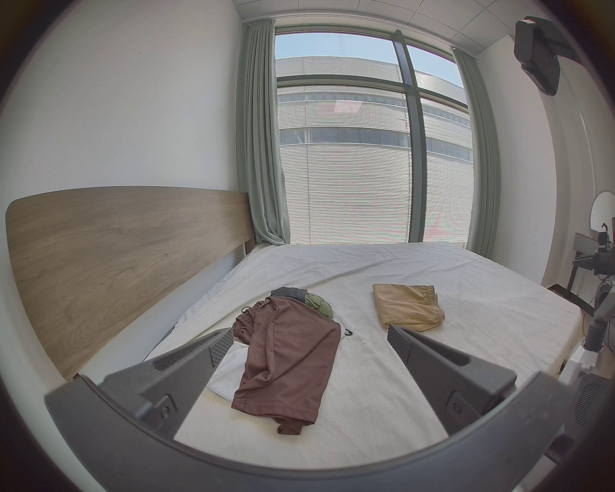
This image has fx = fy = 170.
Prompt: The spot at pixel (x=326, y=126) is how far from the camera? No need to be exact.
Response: about 133 centimeters

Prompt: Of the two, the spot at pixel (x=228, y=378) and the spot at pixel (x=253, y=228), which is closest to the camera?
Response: the spot at pixel (x=228, y=378)

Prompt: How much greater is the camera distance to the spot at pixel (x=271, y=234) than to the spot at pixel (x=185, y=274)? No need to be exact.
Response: about 83 centimeters

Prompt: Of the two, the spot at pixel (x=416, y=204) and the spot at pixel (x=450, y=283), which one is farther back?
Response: the spot at pixel (x=416, y=204)

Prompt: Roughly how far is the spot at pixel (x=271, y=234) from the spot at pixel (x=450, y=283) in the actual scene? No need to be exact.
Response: about 131 centimeters

